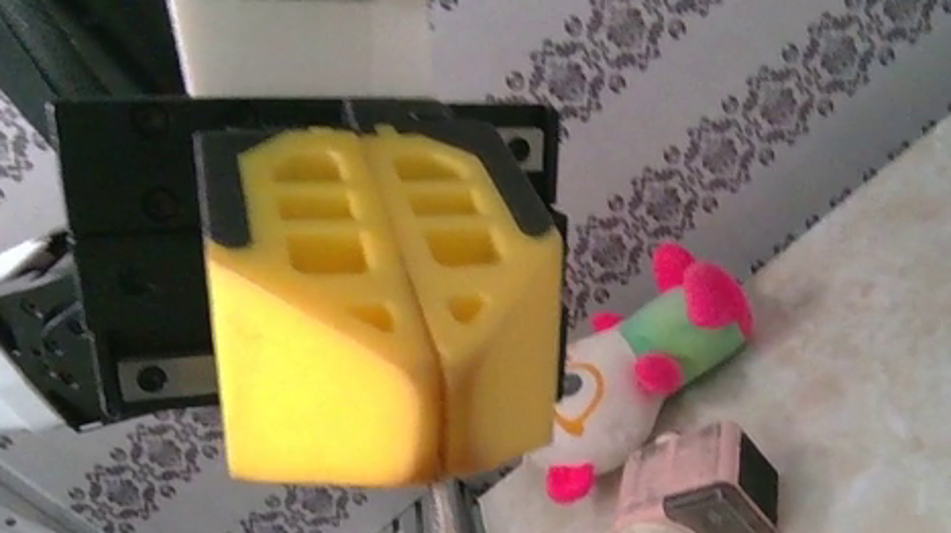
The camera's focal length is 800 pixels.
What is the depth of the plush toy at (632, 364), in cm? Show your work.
Physical size ≈ 18.4 cm
Endpoints: (535, 462), (726, 272)
Size in the image = √((726 − 535)² + (462 − 272)²) = 269 px
Depth = focal length × physical size ÷ size in the image = 800 × 18.4 ÷ 269 = 54.7 cm
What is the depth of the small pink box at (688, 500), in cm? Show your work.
Physical size ≈ 9.4 cm
Endpoints: (615, 515), (779, 483)
Size in the image = √((779 − 615)² + (515 − 483)²) = 167 px
Depth = focal length × physical size ÷ size in the image = 800 × 9.4 ÷ 167 = 45.0 cm
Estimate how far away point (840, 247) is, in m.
0.585
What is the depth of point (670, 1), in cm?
61.3
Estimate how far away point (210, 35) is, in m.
0.144
